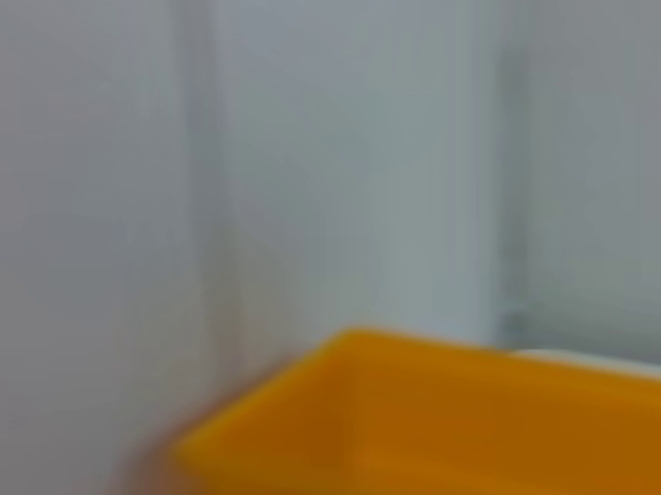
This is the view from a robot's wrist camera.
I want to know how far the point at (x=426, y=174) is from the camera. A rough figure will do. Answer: The depth is 73 cm.
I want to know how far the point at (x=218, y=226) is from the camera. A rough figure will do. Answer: The depth is 50 cm.
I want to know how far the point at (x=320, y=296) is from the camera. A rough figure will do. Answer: The depth is 60 cm.
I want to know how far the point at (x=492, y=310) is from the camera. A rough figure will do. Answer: The depth is 86 cm.
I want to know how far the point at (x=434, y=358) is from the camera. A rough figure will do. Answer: The depth is 52 cm.
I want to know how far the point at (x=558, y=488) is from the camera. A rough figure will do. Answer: The depth is 51 cm.
